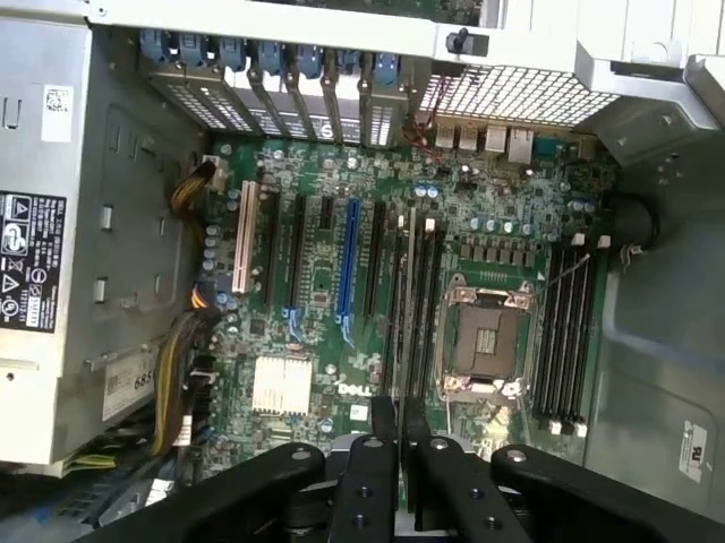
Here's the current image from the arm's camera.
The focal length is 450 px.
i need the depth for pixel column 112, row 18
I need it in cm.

approximately 19.8 centimetres

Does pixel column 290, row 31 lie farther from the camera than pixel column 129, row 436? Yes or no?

no

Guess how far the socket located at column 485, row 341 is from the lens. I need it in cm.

approximately 35.5 centimetres

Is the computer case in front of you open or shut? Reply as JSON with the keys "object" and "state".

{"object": "computer case", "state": "open"}

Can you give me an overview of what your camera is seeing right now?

I'm looking down into a metal computer case with a green Dell motherboard inside. There are expansion slots, a processor socket and memory slots on the board, with bundled cables and a metal unit with a label on the left. The black fingers of my gripper reach in from the bottom of the view.

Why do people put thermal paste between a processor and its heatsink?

It fills the tiny air gaps between the two surfaces so heat passes to the heatsink more easily.

